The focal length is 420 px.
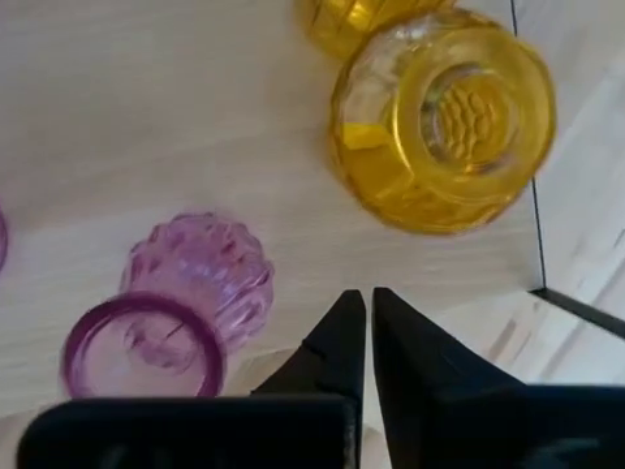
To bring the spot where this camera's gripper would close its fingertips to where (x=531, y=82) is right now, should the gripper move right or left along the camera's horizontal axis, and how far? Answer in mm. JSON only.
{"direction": "right", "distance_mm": 45}

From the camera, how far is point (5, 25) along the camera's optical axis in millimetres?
187

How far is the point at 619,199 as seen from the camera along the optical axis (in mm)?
271

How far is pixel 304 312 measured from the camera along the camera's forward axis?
8.59 inches

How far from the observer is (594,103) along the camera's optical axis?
0.852 ft

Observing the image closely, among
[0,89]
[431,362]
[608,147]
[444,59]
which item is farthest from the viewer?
[608,147]

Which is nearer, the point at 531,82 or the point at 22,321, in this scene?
the point at 531,82

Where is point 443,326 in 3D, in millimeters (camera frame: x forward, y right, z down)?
(275, 86, 60)

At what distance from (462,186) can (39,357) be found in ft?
0.70

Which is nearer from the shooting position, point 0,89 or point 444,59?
point 444,59

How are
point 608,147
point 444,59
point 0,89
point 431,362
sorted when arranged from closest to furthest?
point 431,362 → point 444,59 → point 0,89 → point 608,147

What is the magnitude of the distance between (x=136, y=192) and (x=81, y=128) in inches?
1.45

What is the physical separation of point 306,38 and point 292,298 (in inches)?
4.98

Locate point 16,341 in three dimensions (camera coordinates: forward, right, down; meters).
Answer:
(0.209, -0.144, 0.052)

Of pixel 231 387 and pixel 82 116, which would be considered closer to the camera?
pixel 82 116

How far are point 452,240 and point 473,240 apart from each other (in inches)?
0.45

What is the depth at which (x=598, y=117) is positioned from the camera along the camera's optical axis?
261 millimetres

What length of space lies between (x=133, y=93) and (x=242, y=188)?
0.214ft

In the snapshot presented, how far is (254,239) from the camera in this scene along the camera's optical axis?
21.0cm

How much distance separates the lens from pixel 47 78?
191 millimetres

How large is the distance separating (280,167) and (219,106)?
4.0 centimetres

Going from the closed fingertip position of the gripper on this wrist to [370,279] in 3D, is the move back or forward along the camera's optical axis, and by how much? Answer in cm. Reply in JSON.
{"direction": "forward", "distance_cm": 11.0}

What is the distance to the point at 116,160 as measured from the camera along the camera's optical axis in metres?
0.20

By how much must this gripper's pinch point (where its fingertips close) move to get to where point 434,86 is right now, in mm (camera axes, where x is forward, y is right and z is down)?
(2, 18, -57)

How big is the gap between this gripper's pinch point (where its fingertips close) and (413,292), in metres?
0.12

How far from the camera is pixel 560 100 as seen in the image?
25.8 cm

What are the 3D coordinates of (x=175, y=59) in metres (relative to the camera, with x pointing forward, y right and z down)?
(0.195, -0.063, -0.080)
